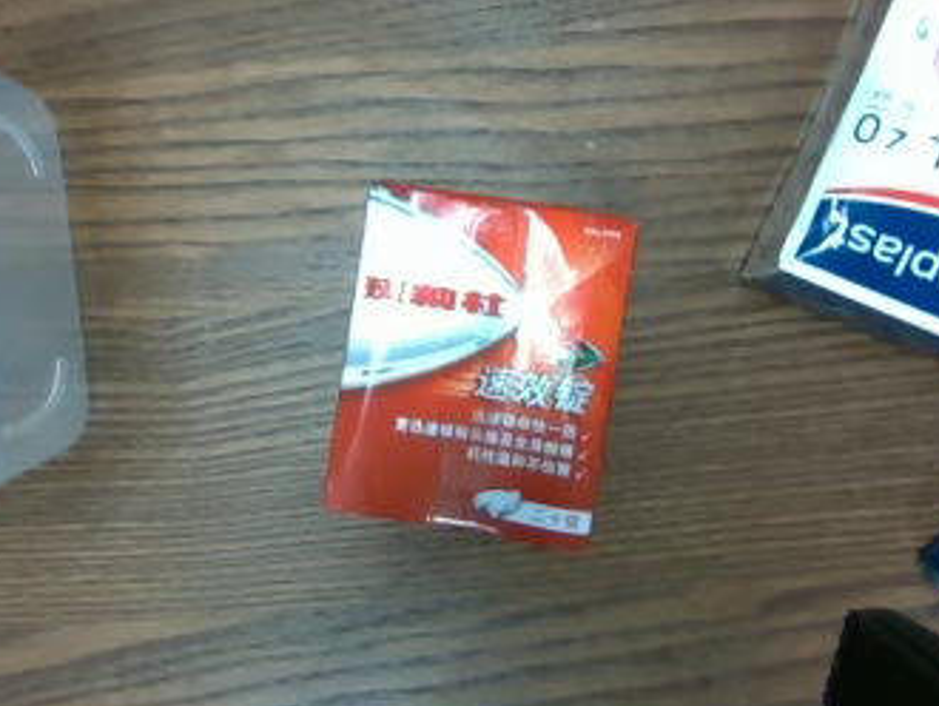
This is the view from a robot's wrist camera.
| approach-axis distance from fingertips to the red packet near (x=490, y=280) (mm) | 148 |
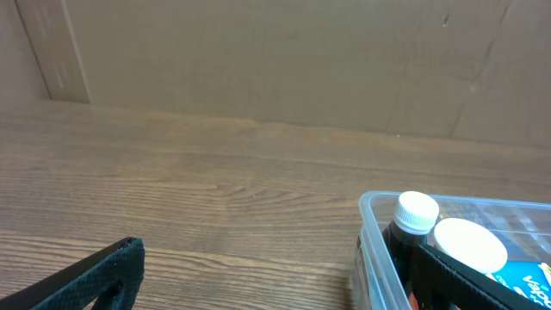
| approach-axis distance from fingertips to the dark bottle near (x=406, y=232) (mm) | 97 |
